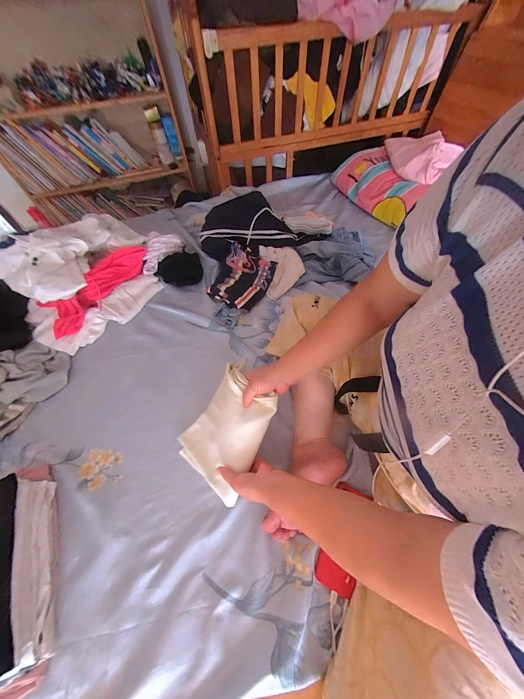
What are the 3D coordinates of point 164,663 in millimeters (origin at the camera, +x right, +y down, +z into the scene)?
(-157, 504, 364)

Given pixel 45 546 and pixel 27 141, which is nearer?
pixel 45 546

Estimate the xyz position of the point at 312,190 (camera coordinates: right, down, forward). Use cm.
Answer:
(23.9, -74.6, 106.3)

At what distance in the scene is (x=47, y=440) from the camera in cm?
54.9

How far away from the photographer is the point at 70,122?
104.9 centimetres

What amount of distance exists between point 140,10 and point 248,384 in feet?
5.293

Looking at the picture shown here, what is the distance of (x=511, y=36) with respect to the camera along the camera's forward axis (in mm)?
841

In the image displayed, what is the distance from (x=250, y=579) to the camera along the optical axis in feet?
1.341

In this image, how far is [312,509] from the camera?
0.321 metres

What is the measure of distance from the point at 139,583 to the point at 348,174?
147.0cm

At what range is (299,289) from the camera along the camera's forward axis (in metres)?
0.775

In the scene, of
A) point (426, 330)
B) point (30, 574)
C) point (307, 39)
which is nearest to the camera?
point (426, 330)

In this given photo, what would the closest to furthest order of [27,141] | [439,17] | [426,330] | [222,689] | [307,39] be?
[426,330]
[222,689]
[307,39]
[439,17]
[27,141]

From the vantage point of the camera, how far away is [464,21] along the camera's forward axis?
0.879 m

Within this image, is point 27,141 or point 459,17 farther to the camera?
point 27,141

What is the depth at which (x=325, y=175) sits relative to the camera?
111.3 centimetres

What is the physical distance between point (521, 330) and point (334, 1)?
126.9 cm

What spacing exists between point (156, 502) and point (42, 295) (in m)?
0.614

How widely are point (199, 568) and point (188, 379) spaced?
1.310ft

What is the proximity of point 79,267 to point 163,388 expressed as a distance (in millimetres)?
445

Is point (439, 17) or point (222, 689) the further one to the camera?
point (439, 17)

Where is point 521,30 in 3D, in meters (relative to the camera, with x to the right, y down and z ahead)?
(0.951, -1.166, 0.828)

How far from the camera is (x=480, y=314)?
19.6cm
